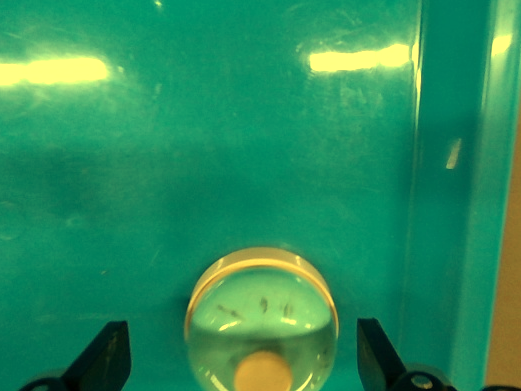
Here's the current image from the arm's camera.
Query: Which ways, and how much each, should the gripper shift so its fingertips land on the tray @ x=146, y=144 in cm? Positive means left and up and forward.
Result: 3.9, 7.7, 0.3
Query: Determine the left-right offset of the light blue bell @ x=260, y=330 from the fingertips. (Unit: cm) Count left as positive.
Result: -0.8
